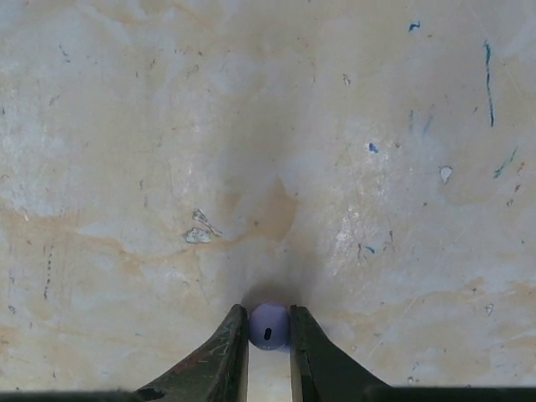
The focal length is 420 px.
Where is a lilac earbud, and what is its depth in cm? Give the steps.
Location: (269, 321)
Edges: (269, 303), (269, 349)
Apparent span = 349 - 303 = 46 px
Actual span: about 1.6 cm
Distance from the camera = focal length * actual span / apparent span = 420 * 1.6 / 46 = 14.6 cm
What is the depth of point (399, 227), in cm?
14.1
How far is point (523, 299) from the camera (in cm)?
15.4
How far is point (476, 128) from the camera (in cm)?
12.9
